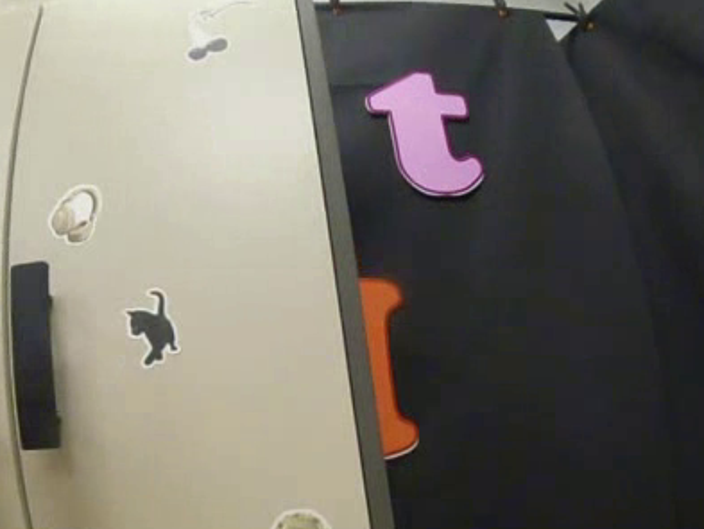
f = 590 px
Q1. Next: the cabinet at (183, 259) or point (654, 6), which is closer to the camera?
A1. The cabinet at (183, 259)

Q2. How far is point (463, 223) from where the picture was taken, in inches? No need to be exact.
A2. 37 in

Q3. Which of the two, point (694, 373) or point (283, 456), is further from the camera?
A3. Point (694, 373)

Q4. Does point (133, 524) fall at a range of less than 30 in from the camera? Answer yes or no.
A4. Yes

